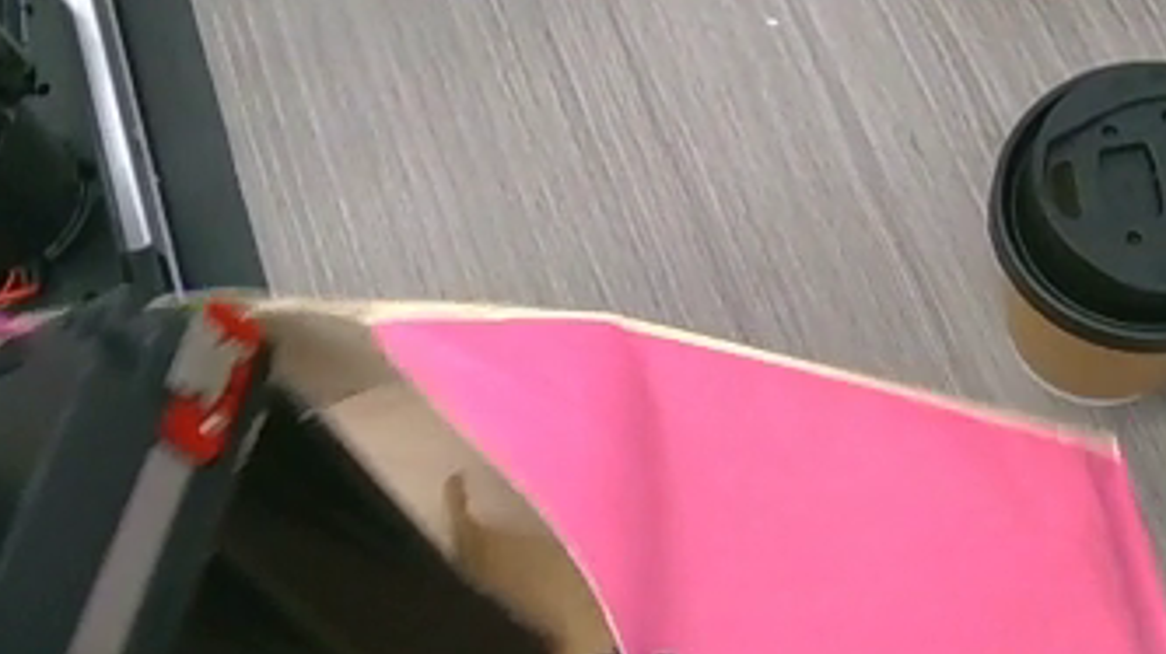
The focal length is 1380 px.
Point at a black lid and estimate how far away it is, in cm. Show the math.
Location: (1150, 194)
Edges: (1150, 64), (1150, 347)
Span in pixels = 347 - 64 = 283 px
Physical span ~ 8.2 cm
Distance = focal length * physical span / span in pixels = 1380 * 8.2 / 283 = 40.0 cm
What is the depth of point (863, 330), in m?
0.490
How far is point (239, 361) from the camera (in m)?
0.161
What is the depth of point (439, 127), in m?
0.534
